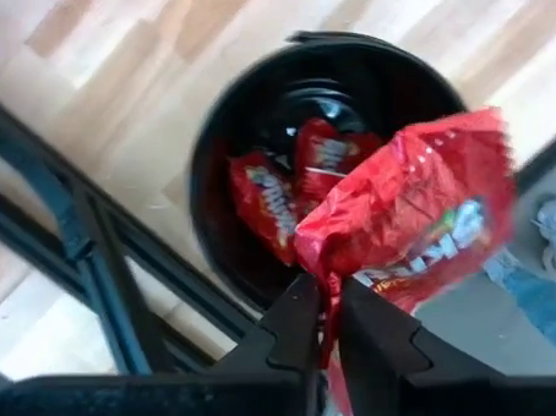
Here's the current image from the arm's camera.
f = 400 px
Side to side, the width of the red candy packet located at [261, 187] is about 0.036 m.
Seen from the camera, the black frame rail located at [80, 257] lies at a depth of 0.249 m.
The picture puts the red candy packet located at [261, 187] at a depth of 0.258 m.
